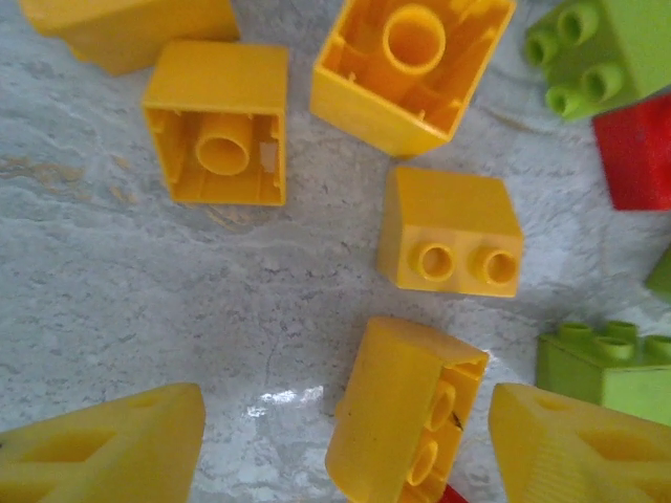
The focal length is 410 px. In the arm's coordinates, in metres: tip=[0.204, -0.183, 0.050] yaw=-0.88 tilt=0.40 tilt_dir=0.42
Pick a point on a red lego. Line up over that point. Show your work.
Red lego: at (634, 133)
Spot straight below the gripper: (332, 355)
Offset right in the picture ≈ 0.086 m
Offset up in the picture ≈ 0.066 m
Picture right, in the arm's axes = (cos(yaw), sin(yaw)) = (cos(-0.88), sin(-0.88)) = (0.637, -0.771)
Picture up, in the arm's axes = (-sin(yaw), cos(yaw)) = (0.771, 0.637)
Move = offset right × picture right + offset up × picture up = 0.086 × (0.637, -0.771) + 0.066 × (0.771, 0.637) = (0.106, -0.024) m
Goal = tip + move = (0.204, -0.183) + (0.106, -0.024) = (0.310, -0.207) m
Length of the move = √(0.106² + (-0.024)²) = 0.109 m
Lined up before the move (within 0.02 m)? 0.109 ≥ 0.02, so no
